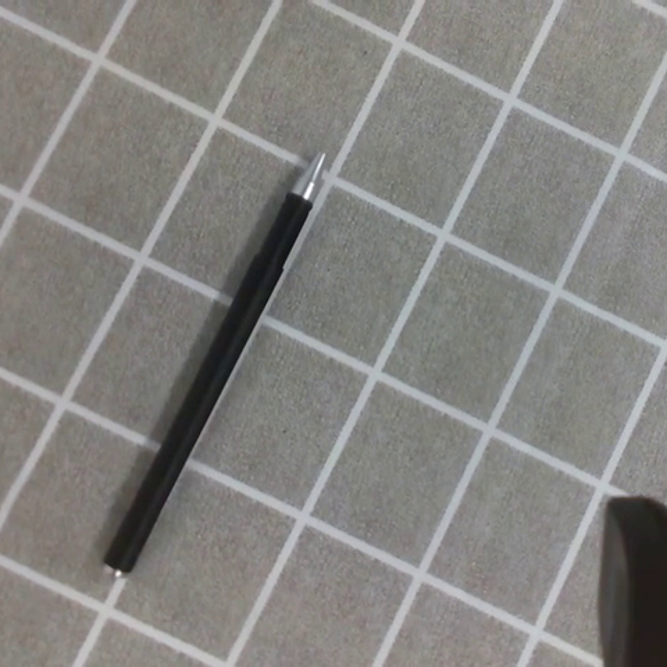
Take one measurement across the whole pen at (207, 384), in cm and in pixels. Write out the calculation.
Physical span ≈ 14.2 cm
Edges: (114, 573), (322, 156)
Span in pixels = √((322 - 114)² + (573 - 156)²) = 466 px
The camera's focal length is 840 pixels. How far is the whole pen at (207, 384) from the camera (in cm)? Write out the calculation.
Distance from the camera = focal length · physical span / span in pixels = 840 · 14.2 / 466 = 25.6 cm
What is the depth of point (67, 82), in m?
0.267
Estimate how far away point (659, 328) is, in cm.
26.7
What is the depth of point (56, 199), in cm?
26.3
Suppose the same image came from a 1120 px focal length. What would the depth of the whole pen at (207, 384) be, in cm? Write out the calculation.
Distance from the camera = focal length · physical span / span in pixels = 1120 · 14.2 / 466 = 34.1 cm
